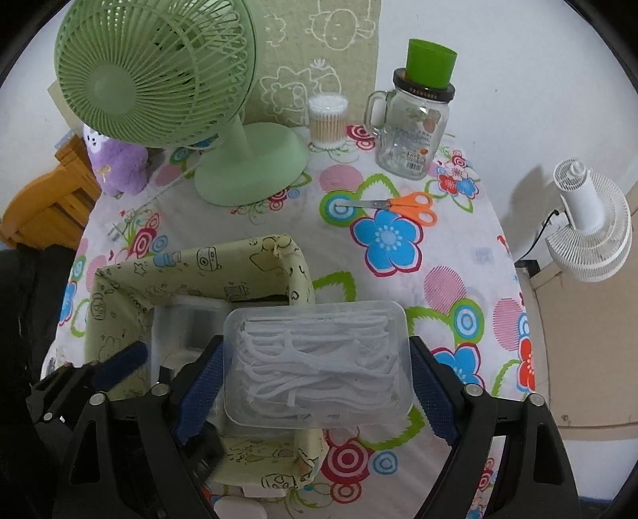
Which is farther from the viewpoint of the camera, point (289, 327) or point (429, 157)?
point (429, 157)

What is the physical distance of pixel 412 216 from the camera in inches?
11.03

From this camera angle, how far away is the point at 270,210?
0.957 feet

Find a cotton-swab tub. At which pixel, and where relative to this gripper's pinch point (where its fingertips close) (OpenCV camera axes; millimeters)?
[327, 120], offset (13, -244, 158)

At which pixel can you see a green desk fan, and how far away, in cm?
(239, 168), 29.9 cm

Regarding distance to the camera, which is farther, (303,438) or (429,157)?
(429,157)

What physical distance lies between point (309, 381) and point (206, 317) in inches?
6.64

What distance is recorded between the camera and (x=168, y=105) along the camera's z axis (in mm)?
126

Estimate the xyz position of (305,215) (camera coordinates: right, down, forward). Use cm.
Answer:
(-1.4, -6.9, 28.6)

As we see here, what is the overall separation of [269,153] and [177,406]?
0.320 m

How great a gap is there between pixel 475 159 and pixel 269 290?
51.7 centimetres

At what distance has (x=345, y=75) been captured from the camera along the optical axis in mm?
282

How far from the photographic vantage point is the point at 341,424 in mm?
99

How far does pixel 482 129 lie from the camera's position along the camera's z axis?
0.343 m

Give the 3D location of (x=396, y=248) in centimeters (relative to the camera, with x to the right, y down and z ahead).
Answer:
(8.8, -2.8, 26.3)

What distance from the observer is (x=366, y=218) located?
28.1 cm

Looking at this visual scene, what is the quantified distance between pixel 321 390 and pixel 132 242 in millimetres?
351

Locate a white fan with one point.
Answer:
(590, 228)

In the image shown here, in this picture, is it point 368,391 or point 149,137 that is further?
point 149,137

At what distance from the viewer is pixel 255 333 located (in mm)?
112
